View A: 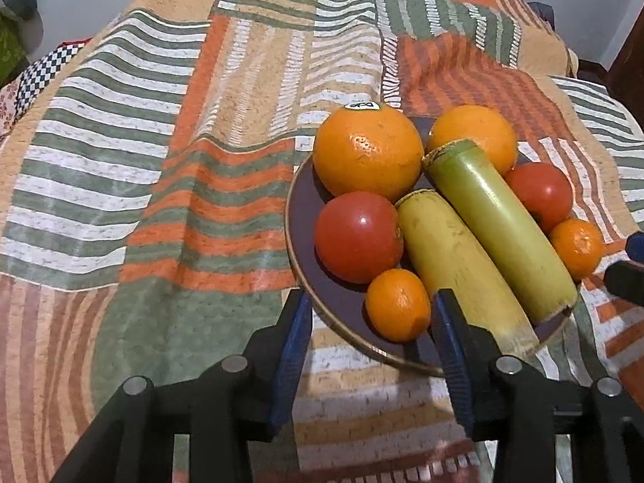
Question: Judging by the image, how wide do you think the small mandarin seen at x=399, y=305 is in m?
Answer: 0.029

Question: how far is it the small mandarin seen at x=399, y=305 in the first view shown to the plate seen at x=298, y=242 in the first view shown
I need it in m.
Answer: 0.066

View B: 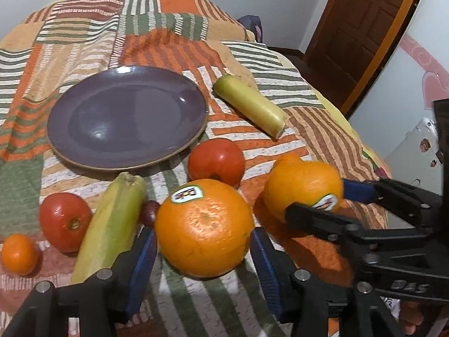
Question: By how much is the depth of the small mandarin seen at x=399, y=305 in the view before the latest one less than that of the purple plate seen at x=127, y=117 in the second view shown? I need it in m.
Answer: 0.087

